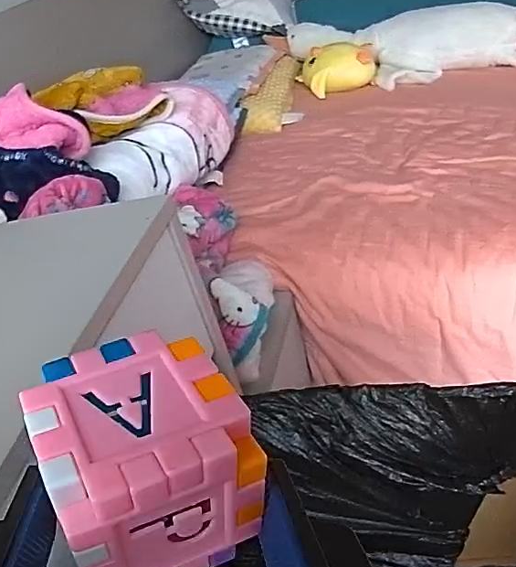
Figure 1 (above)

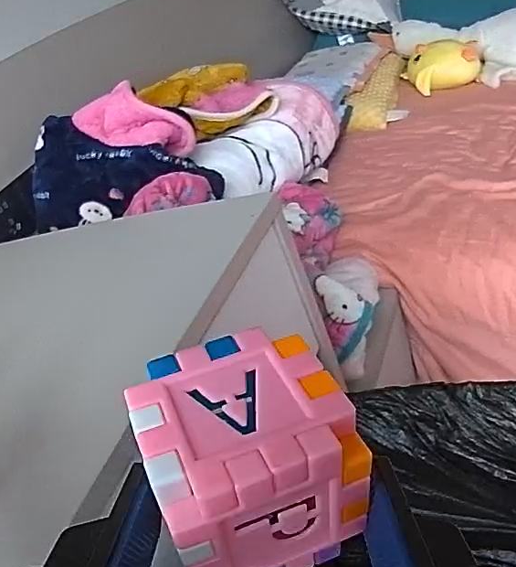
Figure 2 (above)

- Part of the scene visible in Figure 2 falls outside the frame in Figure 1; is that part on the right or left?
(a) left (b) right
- a
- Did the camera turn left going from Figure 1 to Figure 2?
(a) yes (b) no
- a
